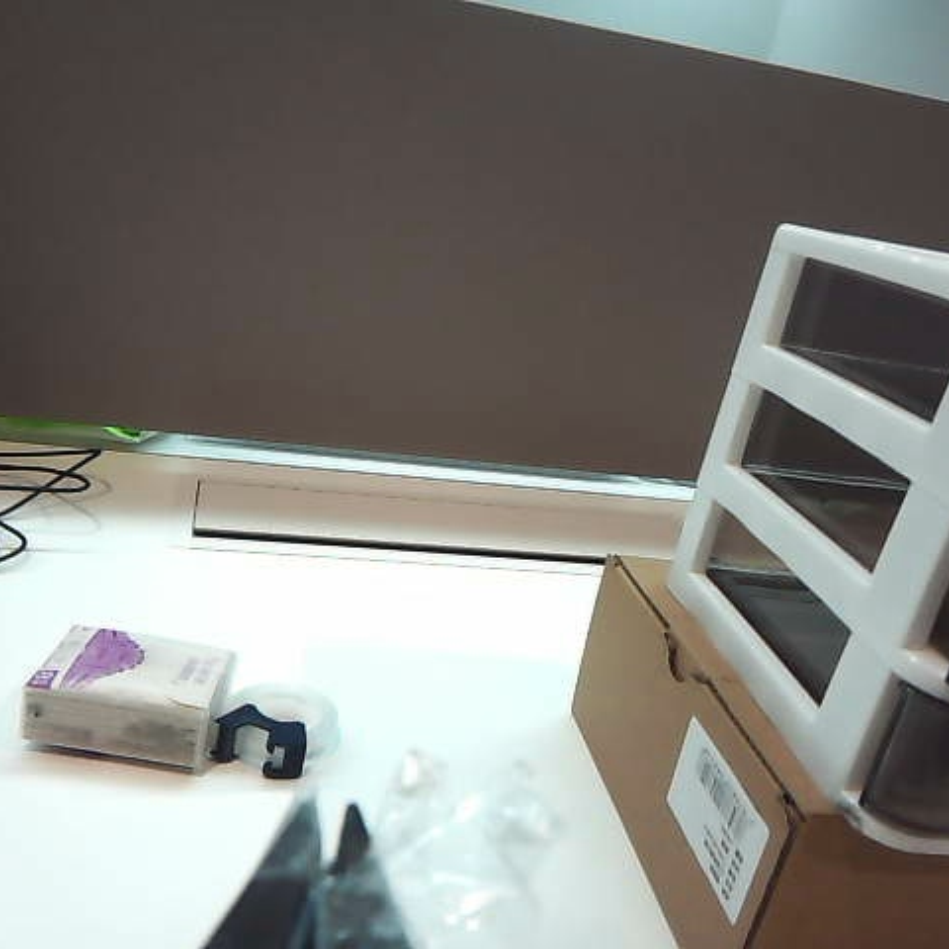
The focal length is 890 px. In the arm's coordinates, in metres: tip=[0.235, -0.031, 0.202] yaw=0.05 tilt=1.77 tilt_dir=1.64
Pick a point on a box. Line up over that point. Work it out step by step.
Box: at (789, 878)
Spot straight below the gripper: below the image
Gap right in the image ≈ 0.137 m
Gap up in the image ≈ 0.144 m
Image right, in the arm's axes = (cos(yaw), sin(yaw)) = (cos(0.05), sin(0.05)) = (0.999, 0.050)
Image up, in the arm's axes = (-sin(yaw), cos(yaw)) = (-0.050, 0.999)
Move = gap right * image right + gap up * image up = 0.137 * (0.999, 0.050) + 0.144 * (-0.050, 0.999) = (0.130, 0.151) m
New position = tip + move = (0.235, -0.031) + (0.130, 0.151) = (0.365, 0.120) m
Distance to move = sqrt(0.130^2 + 0.151^2) = 0.199 m
Lined up to begin with (within 0.02 m)? 0.199 >= 0.02, so no
